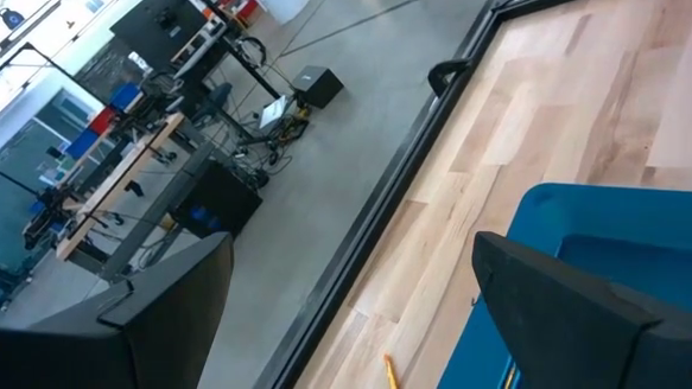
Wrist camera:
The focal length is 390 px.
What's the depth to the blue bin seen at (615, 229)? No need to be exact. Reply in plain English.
The blue bin seen at (615, 229) sits 33 cm from the camera.

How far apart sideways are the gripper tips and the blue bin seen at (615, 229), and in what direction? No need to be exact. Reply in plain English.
The sideways correction needed to align the end effector with the blue bin seen at (615, 229) is 25 cm right.

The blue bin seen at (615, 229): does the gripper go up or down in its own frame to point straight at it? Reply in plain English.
In the gripper frame, the vertical direction toward the blue bin seen at (615, 229) is down.

